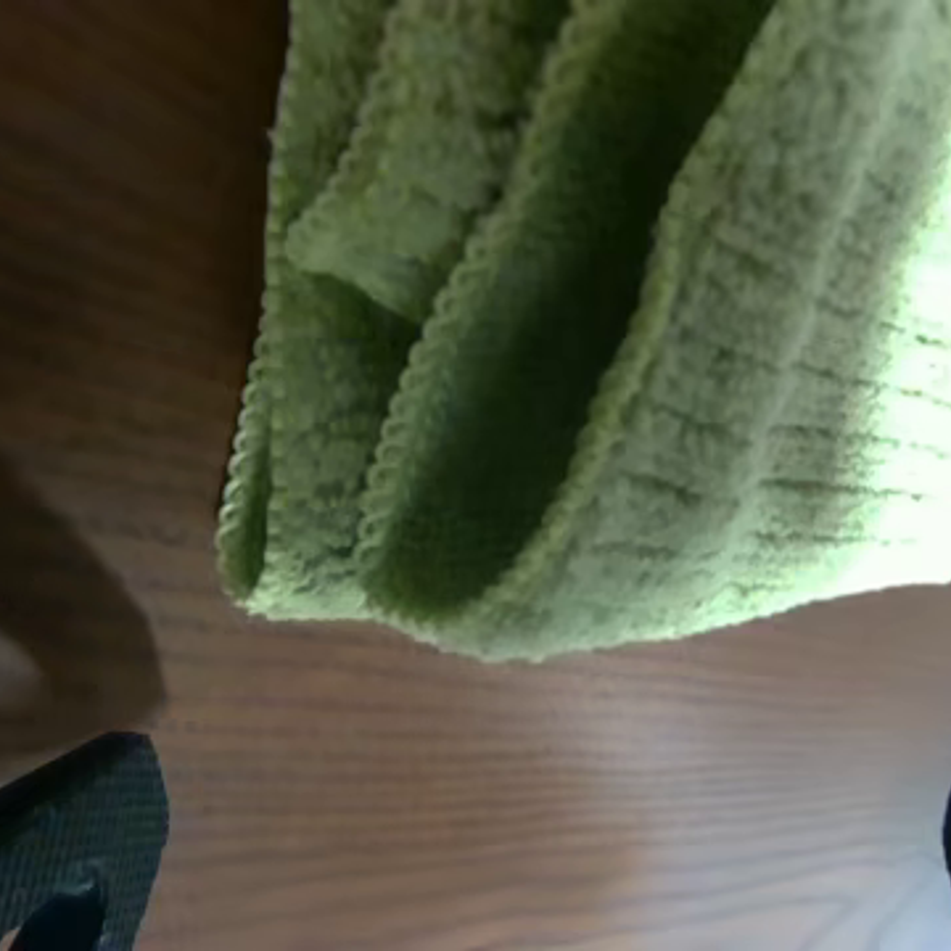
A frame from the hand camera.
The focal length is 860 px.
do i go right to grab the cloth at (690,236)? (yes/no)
Yes.
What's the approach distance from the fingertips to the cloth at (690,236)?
6 millimeters.
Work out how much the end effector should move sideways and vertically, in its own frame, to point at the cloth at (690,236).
Right: 13 millimeters, up: 58 millimeters.
